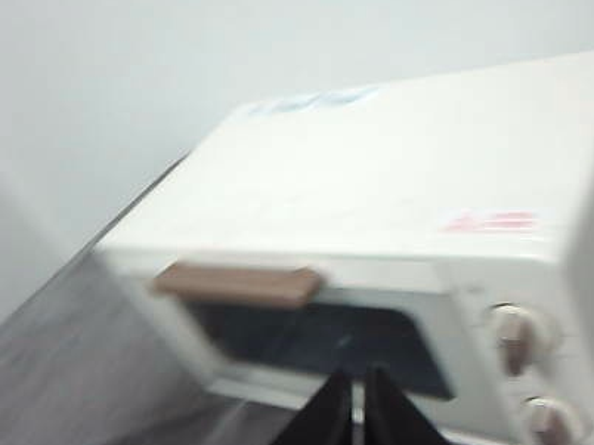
[INFO] depth reading for the spot at (147, 359): 73.0 cm
[INFO] depth reading for the spot at (469, 2): 75.2 cm
[INFO] depth reading for the spot at (467, 296): 34.0 cm
[INFO] depth reading for the spot at (328, 18): 85.7 cm
